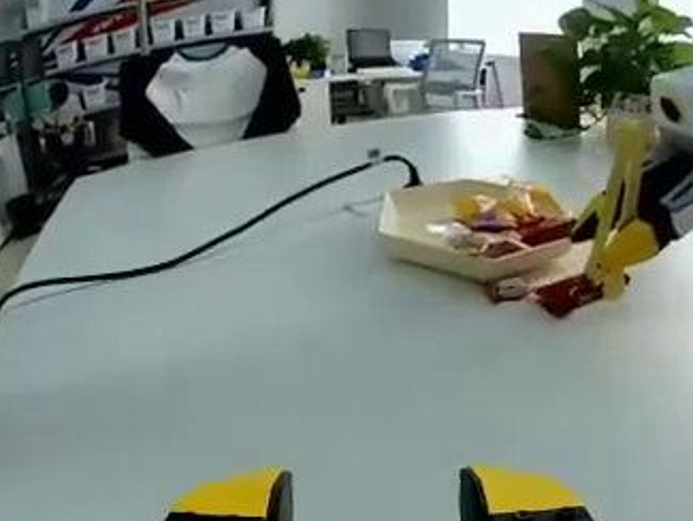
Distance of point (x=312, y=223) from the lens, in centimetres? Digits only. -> 53.0
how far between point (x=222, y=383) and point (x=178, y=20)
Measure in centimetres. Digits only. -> 475.0
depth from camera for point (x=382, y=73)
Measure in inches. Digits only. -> 112.9
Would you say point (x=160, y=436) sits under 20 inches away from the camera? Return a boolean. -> True
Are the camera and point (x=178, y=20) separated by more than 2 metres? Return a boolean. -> True
